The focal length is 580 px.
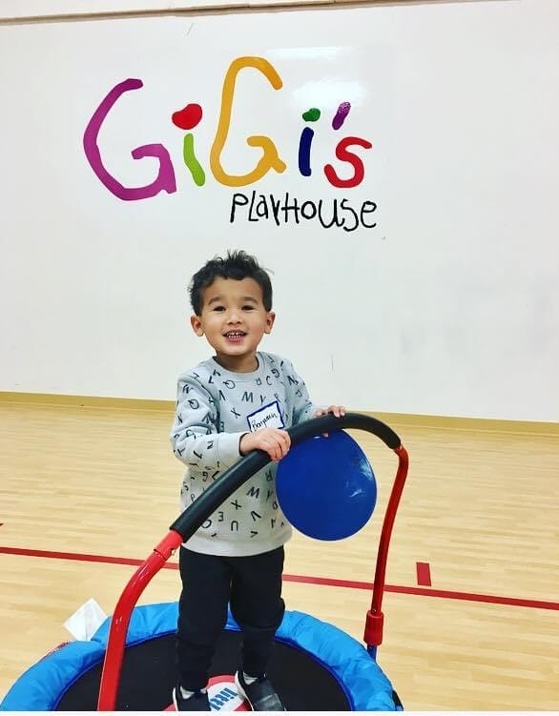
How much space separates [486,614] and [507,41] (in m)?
3.63

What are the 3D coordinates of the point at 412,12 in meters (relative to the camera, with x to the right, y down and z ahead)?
(0.90, -2.34, 3.96)

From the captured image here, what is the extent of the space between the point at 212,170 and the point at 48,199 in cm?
137

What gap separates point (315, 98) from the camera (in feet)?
13.5

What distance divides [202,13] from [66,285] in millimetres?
2262

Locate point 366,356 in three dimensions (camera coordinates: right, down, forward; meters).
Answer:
(0.64, -0.01, 4.29)

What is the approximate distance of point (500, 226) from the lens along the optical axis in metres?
4.05

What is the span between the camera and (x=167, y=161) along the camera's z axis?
436 cm

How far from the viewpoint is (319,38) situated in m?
4.08

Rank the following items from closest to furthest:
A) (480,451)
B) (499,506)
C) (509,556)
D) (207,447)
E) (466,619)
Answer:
(207,447), (466,619), (509,556), (499,506), (480,451)

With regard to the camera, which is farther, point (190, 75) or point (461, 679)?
point (190, 75)

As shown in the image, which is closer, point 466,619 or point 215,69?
point 466,619

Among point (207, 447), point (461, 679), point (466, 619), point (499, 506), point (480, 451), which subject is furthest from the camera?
point (480, 451)

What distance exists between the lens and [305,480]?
3.81ft

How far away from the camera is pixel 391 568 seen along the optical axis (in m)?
2.25

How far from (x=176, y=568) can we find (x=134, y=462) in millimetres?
1302

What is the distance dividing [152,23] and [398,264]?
8.22 ft

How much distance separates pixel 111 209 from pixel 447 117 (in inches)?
101

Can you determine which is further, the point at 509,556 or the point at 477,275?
the point at 477,275

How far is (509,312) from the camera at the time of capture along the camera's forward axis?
4102 mm

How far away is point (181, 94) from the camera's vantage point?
426 cm

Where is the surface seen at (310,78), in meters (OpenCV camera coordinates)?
(0.22, -1.97, 4.11)

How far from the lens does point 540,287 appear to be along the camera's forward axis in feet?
13.3
